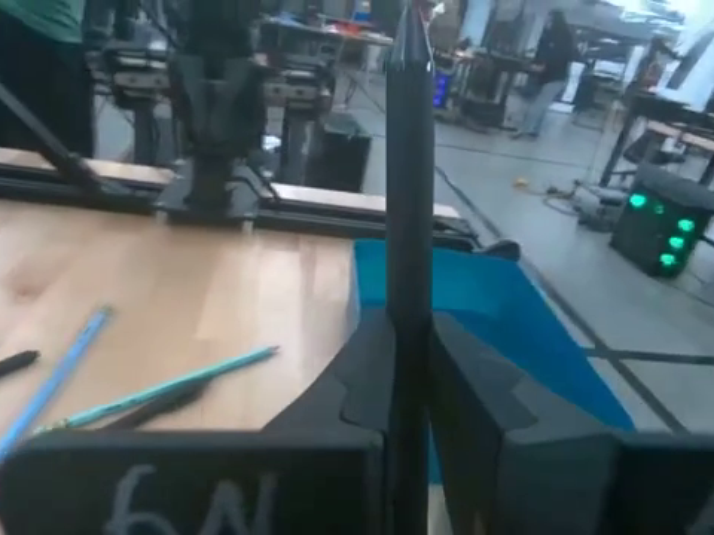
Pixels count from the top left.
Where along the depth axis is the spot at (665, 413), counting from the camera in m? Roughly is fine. 1.8 m
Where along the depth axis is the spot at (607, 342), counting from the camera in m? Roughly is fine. 2.2 m
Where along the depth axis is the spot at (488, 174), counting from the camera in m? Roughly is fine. 4.6 m
